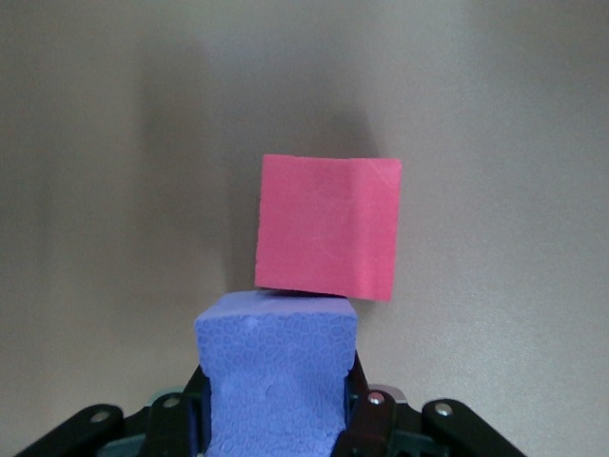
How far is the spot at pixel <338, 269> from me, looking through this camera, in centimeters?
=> Around 16 cm.
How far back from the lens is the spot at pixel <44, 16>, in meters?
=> Around 0.26 m.
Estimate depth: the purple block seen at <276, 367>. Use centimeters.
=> Around 13 cm.
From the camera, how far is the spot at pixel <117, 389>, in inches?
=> Around 9 in.
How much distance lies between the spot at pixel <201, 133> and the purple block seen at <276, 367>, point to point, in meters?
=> Around 0.16 m.
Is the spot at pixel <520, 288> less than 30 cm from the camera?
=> Yes.
